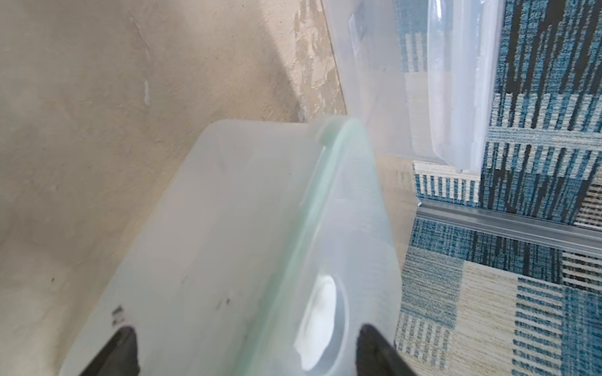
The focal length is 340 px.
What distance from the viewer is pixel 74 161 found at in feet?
0.34

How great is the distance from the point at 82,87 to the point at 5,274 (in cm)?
5.9

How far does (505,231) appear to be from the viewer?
73.8 cm

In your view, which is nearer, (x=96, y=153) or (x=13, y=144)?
(x=13, y=144)

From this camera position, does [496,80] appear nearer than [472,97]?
No

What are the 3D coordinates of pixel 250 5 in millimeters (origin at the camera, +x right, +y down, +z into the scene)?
(-28, -92, 171)

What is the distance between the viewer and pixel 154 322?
0.10 meters

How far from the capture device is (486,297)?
70.2 centimetres

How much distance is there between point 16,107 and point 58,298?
6.1 cm

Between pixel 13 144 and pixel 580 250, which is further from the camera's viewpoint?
pixel 580 250

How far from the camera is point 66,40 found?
9.5cm

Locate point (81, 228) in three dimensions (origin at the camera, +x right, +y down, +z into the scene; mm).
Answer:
(-77, 13, 111)

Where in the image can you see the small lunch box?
(200, 246)

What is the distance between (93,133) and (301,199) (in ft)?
0.24

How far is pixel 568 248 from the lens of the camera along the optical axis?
2.311 feet

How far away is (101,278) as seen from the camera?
122 mm

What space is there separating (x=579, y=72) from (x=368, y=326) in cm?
51.5

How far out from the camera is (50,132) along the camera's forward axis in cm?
9.6
